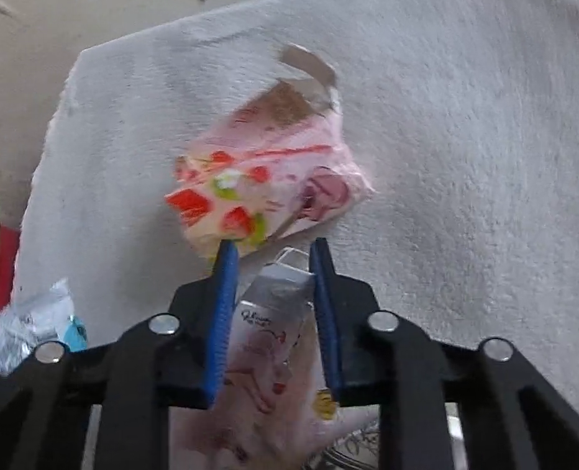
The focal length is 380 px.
What's the additional depth of the point at (79, 215) compared with the point at (187, 357) in inches? Return JSON.
Answer: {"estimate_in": 6.3}
I need to know if the point at (274, 188) is closer than 2.4 in to the camera. Return JSON.
Answer: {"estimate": false}
When you look at this photo, can you tell me which of the two, the point at (261, 355) or the point at (461, 77), is positioned farther away from the camera that took it? Return JSON.
Answer: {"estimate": "point at (461, 77)"}
Give an estimate of the distance between the point at (261, 355) and the point at (187, 357). Use inches. Return JSON.
Answer: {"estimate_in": 1.7}
